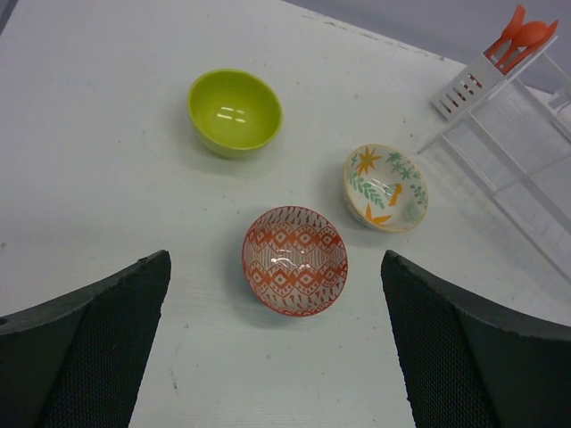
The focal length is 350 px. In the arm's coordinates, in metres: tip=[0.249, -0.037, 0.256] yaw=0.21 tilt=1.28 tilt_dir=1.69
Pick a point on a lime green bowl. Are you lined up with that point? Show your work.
Lime green bowl: at (235, 111)
Where the gripper would land if lowered straight down: (210, 332)
Offset right in the picture ≈ 0.003 m
Offset up in the picture ≈ 0.265 m
Picture right, in the arm's axes = (cos(yaw), sin(yaw)) = (cos(0.21), sin(0.21)) = (0.978, 0.208)
Picture up, in the arm's axes = (-sin(yaw), cos(yaw)) = (-0.208, 0.978)
Move = offset right × picture right + offset up × picture up = 0.003 × (0.978, 0.208) + 0.265 × (-0.208, 0.978) = (-0.052, 0.260) m
New position = tip + move = (0.249, -0.037) + (-0.052, 0.260) = (0.197, 0.223) m
Distance to move = √((-0.052)² + 0.260²) = 0.265 m
Lined up (within 0.02 m)? 0.265 ≥ 0.02, so no
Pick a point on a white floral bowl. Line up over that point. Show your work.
White floral bowl: at (385, 186)
Where the gripper would land if lowered straight down: (210, 332)
Offset right in the picture ≈ 0.220 m
Offset up in the picture ≈ 0.197 m
Picture right, in the arm's axes = (cos(yaw), sin(yaw)) = (cos(0.21), sin(0.21)) = (0.978, 0.208)
Picture up, in the arm's axes = (-sin(yaw), cos(yaw)) = (-0.208, 0.978)
Move = offset right × picture right + offset up × picture up = 0.220 × (0.978, 0.208) + 0.197 × (-0.208, 0.978) = (0.174, 0.238) m
New position = tip + move = (0.249, -0.037) + (0.174, 0.238) = (0.423, 0.201) m
Distance to move = √(0.174² + 0.238²) = 0.295 m
Already lined up (within 0.02 m)? 0.295 ≥ 0.02, so no
